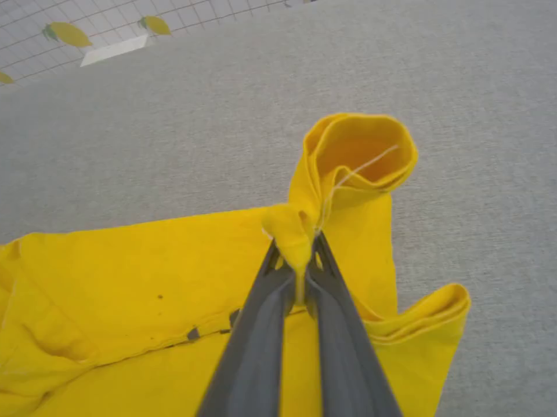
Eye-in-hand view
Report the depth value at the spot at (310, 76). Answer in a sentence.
From where the picture was taken, the spot at (310, 76) is about 0.268 m away.

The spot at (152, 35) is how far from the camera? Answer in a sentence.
The depth of the spot at (152, 35) is 0.820 m.

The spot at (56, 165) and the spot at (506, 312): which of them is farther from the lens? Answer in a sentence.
Measured from the camera, the farther of the spot at (56, 165) and the spot at (506, 312) is the spot at (56, 165).

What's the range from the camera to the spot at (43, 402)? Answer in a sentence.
In this image, the depth of the spot at (43, 402) is roughly 0.191 m.

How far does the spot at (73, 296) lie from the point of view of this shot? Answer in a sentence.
The camera is separated from the spot at (73, 296) by 0.195 m.

